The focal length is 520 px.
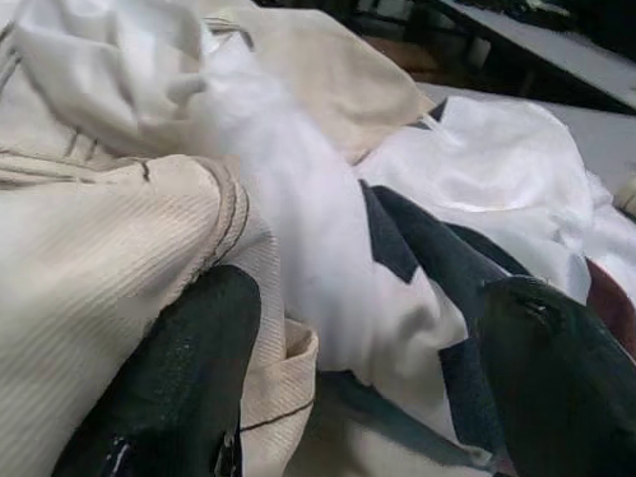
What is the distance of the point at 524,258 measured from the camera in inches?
6.78

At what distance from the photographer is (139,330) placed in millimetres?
66

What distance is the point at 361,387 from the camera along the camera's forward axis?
0.493 ft

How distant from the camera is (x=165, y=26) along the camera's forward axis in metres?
0.157

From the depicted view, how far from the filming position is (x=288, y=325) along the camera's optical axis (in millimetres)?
119

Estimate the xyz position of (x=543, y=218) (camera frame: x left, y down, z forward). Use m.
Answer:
(-0.092, -0.008, 0.210)

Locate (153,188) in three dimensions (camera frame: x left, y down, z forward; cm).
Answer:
(2.5, -0.8, 7.9)

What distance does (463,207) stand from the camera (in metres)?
0.242

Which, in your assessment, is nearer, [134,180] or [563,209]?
[134,180]

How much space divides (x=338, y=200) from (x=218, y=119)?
0.120 ft

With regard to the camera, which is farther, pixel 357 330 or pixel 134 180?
pixel 357 330

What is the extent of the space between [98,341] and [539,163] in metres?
0.248

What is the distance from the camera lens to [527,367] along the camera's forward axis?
3.09 inches

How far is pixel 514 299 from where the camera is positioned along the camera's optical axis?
0.279 ft

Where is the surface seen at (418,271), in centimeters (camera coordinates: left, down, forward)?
(-2.5, 0.8, 12.8)

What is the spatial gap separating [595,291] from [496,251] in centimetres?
4.0

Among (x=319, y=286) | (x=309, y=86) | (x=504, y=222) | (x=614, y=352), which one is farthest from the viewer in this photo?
(x=309, y=86)

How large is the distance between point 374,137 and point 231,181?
0.225 m

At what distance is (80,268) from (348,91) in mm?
276

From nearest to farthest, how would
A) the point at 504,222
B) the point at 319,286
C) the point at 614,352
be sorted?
the point at 614,352, the point at 319,286, the point at 504,222

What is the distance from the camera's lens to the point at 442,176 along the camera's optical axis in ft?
0.835

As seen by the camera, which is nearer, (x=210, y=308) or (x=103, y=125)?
(x=210, y=308)

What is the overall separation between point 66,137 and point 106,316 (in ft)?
0.288
